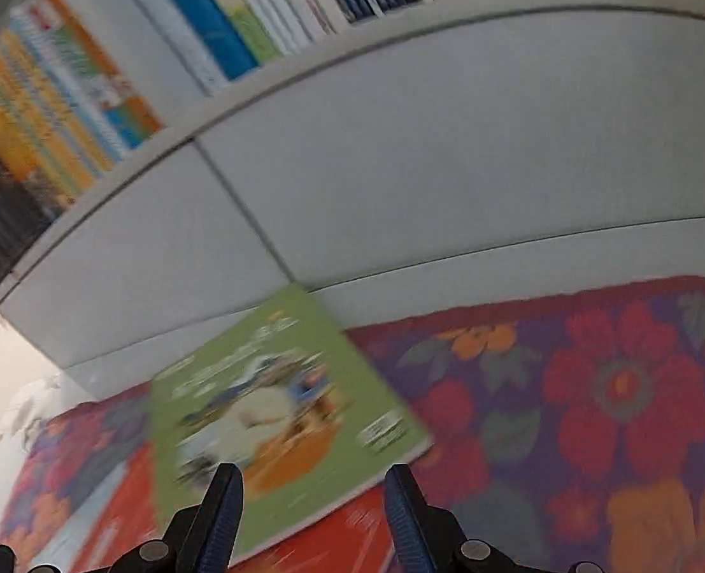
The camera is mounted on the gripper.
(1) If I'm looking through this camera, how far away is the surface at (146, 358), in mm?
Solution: approximately 395 mm
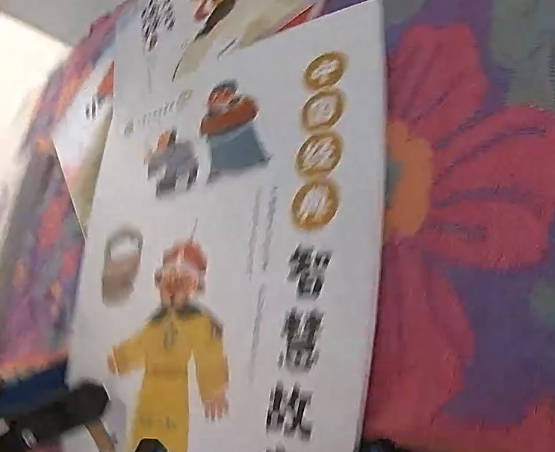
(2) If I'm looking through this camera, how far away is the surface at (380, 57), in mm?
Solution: approximately 157 mm
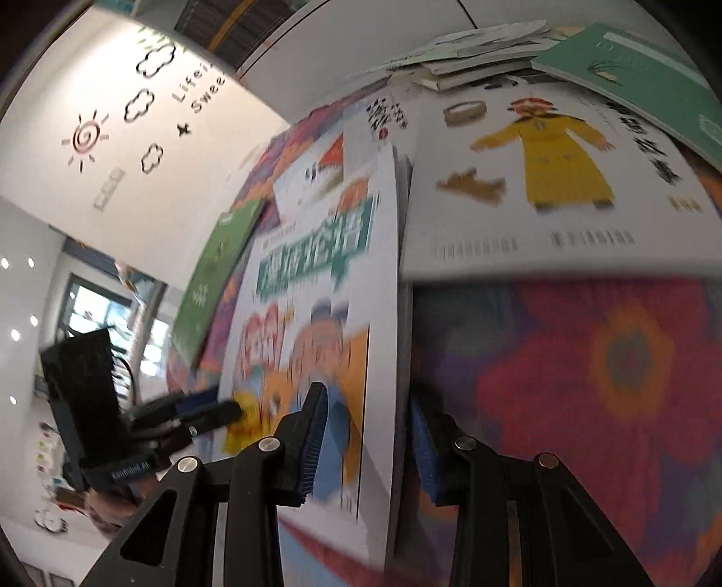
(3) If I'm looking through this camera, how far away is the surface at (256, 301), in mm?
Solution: approximately 206 mm
